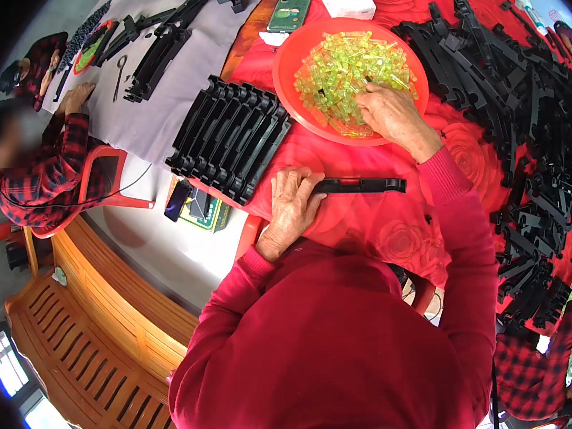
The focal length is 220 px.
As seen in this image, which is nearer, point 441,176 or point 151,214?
point 441,176

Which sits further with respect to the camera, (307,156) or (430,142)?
(307,156)

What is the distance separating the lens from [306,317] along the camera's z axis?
230 millimetres

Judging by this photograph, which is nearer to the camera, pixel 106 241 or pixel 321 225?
pixel 321 225

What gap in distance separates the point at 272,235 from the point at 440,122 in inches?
15.51

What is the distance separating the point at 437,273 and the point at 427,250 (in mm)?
75

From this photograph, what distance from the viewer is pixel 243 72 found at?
1.193 feet

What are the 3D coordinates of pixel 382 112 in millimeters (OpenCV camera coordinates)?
(124, -136, 248)

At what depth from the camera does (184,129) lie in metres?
0.372

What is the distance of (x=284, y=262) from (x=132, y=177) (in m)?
1.155

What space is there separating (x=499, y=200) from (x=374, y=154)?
0.357 m

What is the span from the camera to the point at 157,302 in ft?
2.917

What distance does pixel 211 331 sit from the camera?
271mm

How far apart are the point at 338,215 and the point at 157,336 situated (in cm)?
93.7

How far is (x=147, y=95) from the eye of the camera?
1.283ft

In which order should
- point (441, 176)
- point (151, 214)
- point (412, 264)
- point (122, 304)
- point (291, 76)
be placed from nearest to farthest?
point (441, 176) < point (291, 76) < point (412, 264) < point (122, 304) < point (151, 214)

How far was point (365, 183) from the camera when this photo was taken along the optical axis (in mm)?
367

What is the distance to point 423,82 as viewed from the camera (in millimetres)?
268

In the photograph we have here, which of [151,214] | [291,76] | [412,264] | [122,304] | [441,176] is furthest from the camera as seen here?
[151,214]

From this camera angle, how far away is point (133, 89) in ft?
1.208

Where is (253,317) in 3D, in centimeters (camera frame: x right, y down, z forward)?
(-4.2, 12.8, 25.3)

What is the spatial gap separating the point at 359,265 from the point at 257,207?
20.5 centimetres

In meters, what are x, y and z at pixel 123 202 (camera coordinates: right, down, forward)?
(-1.028, -0.084, 1.119)
